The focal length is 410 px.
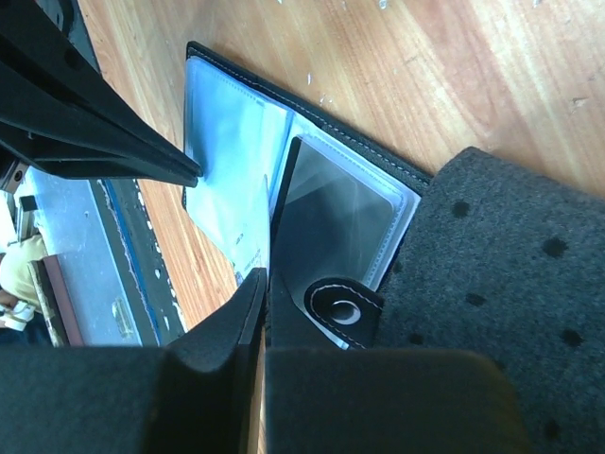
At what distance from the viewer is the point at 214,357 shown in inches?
2.77

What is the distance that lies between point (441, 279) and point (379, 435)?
0.081 meters

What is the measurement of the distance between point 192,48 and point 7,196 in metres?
0.953

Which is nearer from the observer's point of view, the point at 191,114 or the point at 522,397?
the point at 522,397

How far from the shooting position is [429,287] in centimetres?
10.8

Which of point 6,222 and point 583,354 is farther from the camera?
point 6,222

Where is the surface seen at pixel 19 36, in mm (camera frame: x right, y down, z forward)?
(-106, -72, 146)

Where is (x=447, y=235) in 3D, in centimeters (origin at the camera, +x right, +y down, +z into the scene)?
(3.6, 0.2, 10.2)

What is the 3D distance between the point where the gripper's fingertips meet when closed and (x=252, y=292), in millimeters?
32

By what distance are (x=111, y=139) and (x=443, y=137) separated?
143 mm

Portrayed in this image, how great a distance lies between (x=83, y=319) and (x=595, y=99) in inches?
26.73

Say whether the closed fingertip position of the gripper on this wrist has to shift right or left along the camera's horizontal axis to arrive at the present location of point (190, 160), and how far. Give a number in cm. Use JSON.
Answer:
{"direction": "left", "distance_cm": 4.6}

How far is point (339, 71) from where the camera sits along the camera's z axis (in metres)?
0.148

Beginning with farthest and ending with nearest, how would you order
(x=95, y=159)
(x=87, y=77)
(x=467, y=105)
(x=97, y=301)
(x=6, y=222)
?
(x=6, y=222)
(x=97, y=301)
(x=95, y=159)
(x=87, y=77)
(x=467, y=105)

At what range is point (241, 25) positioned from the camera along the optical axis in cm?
18.3

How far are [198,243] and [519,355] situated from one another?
0.206m

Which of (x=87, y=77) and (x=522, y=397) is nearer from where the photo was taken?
(x=522, y=397)

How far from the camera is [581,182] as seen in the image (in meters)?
0.101

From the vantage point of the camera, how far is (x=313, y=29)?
0.500 ft

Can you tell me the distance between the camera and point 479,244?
0.318 feet

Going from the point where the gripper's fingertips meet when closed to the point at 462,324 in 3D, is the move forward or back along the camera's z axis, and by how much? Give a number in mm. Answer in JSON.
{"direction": "back", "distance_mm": 42}

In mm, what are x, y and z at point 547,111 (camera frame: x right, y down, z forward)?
(61, -29, 103)

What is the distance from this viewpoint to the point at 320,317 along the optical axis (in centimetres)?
12.6

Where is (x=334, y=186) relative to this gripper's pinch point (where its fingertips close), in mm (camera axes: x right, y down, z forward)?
(25, -34, 3)

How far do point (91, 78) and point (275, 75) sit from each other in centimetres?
8.1

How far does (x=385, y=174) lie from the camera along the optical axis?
5.32 inches

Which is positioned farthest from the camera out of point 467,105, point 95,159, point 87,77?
point 95,159
